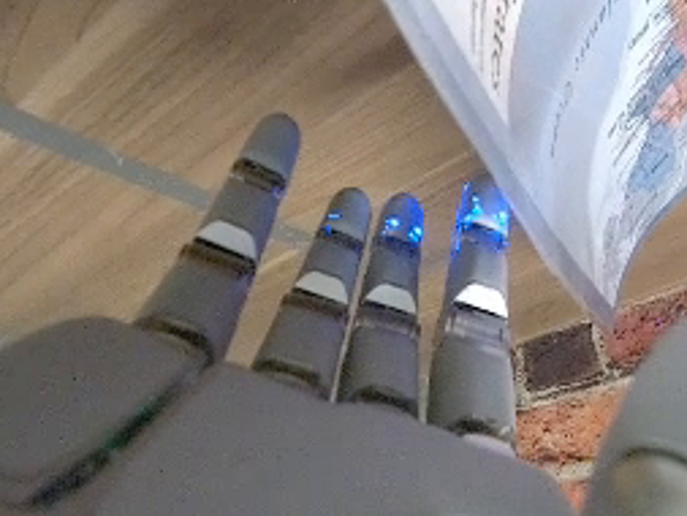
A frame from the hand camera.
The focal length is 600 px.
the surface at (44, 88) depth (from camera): 0.262 m.
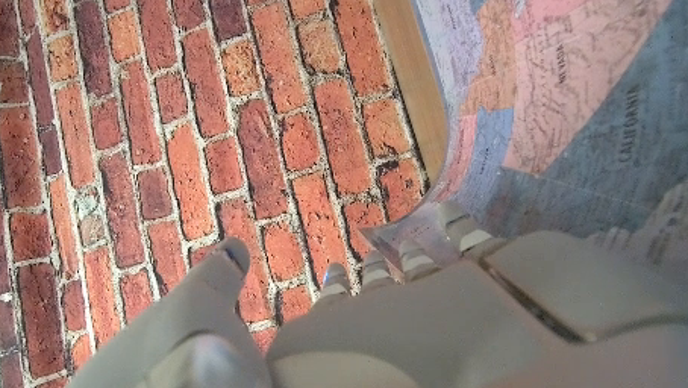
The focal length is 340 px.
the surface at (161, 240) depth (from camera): 0.550 m.
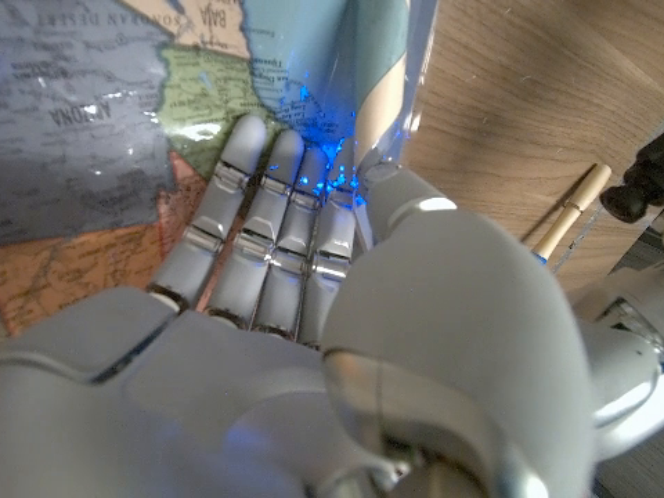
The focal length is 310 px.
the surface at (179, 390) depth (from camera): 0.059 m.
